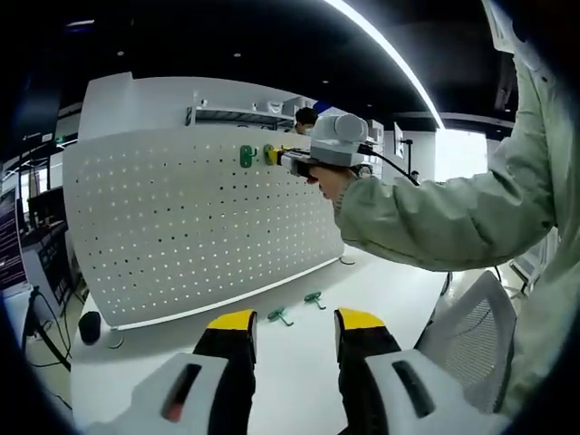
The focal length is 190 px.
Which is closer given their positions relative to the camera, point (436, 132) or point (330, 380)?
point (330, 380)

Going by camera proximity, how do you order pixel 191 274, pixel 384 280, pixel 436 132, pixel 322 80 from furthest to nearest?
pixel 436 132, pixel 322 80, pixel 384 280, pixel 191 274

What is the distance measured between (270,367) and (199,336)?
0.147 meters

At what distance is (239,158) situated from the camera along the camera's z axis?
13.31 inches

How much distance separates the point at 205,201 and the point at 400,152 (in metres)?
2.268

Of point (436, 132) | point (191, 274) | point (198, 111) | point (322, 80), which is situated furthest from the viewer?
point (436, 132)

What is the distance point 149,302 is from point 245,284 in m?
0.221

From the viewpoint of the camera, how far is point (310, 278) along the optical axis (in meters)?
0.507

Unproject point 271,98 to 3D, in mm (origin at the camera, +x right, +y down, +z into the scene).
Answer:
(-388, -2180, 2884)

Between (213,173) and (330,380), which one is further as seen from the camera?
(213,173)

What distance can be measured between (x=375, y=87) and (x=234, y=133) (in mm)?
4053

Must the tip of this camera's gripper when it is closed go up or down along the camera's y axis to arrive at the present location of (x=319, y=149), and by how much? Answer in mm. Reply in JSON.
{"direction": "up", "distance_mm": 164}

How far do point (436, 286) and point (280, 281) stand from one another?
1.477 ft

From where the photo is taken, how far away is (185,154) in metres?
0.273

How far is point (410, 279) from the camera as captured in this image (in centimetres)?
47.1

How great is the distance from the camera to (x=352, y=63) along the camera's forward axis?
7.295 feet

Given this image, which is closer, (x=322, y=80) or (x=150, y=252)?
(x=150, y=252)

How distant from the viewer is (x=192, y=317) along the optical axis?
328mm

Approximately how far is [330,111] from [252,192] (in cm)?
442.9

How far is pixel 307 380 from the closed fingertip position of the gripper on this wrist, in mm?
211

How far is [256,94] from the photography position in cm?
268.6

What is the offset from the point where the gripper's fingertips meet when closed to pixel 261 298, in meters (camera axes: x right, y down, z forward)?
(-0.072, 0.130, 0.296)

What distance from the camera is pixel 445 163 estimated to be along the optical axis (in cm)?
400.9

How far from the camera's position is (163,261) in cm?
28.6

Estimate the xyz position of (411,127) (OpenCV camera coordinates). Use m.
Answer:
(3.622, -2.877, 4.529)

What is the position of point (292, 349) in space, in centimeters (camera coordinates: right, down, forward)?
(-0.2, 22.1, 27.9)

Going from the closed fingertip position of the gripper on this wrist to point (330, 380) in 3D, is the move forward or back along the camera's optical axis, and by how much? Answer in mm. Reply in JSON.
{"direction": "forward", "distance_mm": 89}
